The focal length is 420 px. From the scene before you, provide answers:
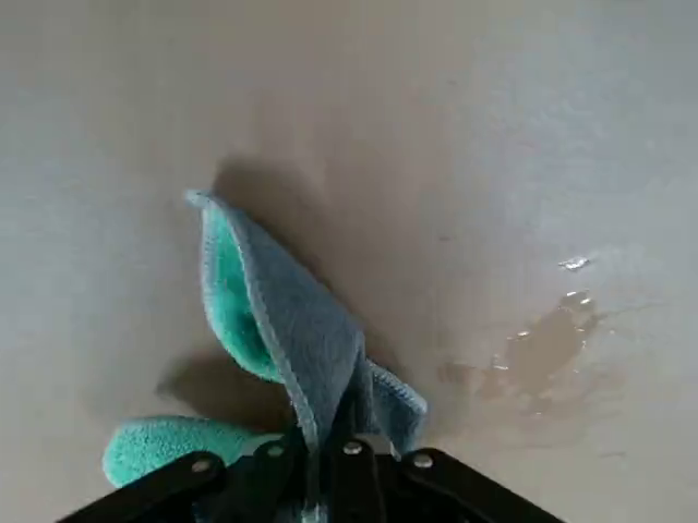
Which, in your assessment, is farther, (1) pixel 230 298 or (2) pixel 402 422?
(2) pixel 402 422

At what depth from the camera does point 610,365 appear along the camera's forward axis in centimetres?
19.5

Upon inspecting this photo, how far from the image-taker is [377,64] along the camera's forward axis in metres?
0.132

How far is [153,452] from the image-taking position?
0.162m

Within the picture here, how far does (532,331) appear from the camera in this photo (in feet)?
0.600

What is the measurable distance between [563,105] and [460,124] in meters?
0.035

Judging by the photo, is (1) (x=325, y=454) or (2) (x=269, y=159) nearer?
(1) (x=325, y=454)

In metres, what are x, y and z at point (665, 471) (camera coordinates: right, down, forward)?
(0.174, 0.115, 0.232)

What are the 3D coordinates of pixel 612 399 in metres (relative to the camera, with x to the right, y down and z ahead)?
(0.128, 0.067, 0.205)

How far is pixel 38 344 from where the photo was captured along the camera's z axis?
16.8cm

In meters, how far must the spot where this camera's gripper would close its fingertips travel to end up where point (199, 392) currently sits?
0.065

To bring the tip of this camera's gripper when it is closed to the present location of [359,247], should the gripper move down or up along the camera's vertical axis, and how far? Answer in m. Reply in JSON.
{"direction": "up", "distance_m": 0.060}

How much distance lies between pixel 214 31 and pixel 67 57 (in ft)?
0.146

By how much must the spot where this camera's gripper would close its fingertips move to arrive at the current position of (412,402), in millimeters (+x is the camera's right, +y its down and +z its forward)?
(35, 5, 25)

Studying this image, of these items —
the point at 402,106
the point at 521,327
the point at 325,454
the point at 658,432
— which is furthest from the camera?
the point at 658,432

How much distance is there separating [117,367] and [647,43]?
0.228 meters

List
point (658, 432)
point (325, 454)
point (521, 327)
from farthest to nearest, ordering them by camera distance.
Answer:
point (658, 432), point (521, 327), point (325, 454)

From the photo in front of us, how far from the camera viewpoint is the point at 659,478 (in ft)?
0.769

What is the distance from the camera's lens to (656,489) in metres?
0.239

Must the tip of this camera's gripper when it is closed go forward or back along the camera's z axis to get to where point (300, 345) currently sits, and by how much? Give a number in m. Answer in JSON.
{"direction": "back", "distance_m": 0.026}

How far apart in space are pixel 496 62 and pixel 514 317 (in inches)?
3.97

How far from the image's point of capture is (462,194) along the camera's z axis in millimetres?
153

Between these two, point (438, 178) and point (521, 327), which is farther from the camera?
point (521, 327)

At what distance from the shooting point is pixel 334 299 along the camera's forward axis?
0.522ft

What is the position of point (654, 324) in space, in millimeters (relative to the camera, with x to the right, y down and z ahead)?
(135, 27, 186)

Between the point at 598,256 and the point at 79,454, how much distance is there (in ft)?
0.805

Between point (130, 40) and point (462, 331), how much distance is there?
0.519 feet
